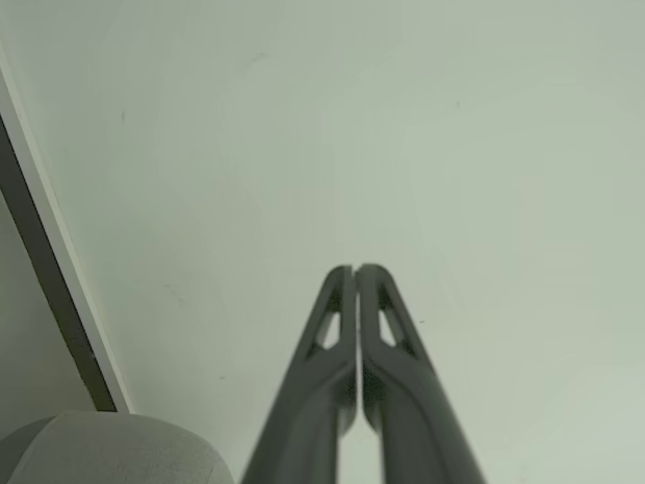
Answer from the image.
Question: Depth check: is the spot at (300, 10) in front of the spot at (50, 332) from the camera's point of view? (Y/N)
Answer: Y

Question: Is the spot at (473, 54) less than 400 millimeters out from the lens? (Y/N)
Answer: N

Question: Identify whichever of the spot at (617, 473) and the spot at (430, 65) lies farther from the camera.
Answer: spot at (617, 473)

